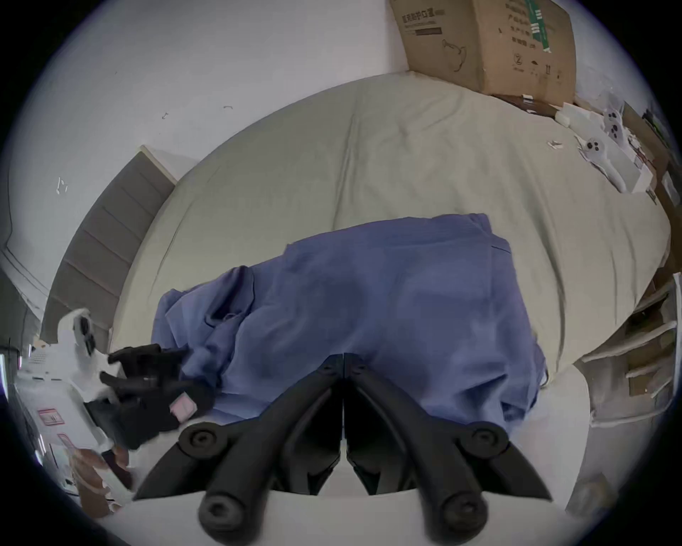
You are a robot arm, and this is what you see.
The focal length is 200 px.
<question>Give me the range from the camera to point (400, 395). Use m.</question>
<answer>about 0.067 m</answer>
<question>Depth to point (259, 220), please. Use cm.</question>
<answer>about 27.6 cm</answer>
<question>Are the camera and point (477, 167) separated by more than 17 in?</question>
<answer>nope</answer>
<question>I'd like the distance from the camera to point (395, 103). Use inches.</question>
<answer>about 14.1 in</answer>
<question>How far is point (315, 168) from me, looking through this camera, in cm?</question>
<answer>about 29.5 cm</answer>
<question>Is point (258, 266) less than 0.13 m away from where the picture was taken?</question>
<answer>nope</answer>
